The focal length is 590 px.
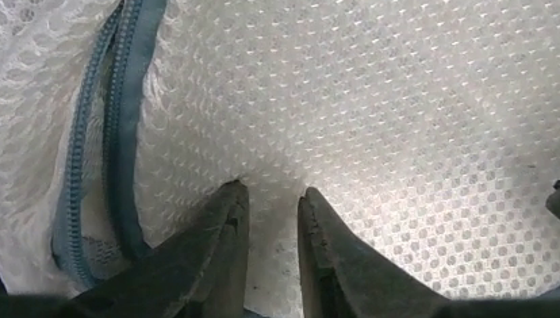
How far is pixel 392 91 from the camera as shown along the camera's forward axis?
5.50 inches

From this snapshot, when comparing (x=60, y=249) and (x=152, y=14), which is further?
(x=60, y=249)

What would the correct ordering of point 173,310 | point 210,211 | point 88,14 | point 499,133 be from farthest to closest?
point 499,133
point 210,211
point 88,14
point 173,310

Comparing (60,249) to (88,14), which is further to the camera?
(60,249)

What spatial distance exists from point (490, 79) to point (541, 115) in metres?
0.022

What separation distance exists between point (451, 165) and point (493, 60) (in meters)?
0.032

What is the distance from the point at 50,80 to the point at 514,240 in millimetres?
129

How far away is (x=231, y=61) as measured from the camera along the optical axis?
0.117 meters

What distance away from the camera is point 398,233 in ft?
0.534

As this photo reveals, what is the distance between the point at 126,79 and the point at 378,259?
0.055 meters

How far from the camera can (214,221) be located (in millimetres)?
115

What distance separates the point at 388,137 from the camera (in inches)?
5.86

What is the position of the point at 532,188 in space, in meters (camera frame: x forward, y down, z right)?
(0.163, 0.008, 0.070)

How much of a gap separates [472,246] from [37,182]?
4.55 inches

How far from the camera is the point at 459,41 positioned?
13.4cm

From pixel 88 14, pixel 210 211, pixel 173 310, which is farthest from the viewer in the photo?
pixel 210 211

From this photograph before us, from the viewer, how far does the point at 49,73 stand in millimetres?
105

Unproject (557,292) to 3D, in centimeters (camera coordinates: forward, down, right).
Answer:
(16.8, 3.8, 7.9)

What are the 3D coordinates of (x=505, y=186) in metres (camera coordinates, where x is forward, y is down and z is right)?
(0.163, 0.007, 0.063)

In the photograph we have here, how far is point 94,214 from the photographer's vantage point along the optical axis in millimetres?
121

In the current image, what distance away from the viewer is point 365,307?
0.246ft

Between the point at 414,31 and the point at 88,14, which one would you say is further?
the point at 414,31
